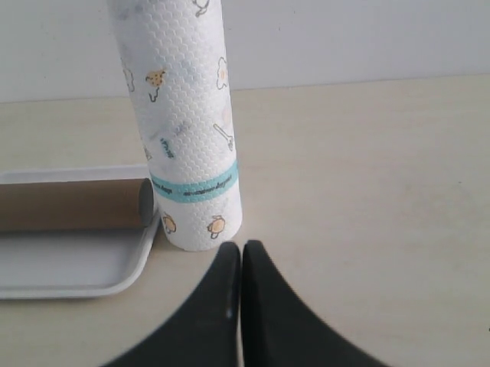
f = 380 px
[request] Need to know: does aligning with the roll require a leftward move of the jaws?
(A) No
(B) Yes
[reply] B
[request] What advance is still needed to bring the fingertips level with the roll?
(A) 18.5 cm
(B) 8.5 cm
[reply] A
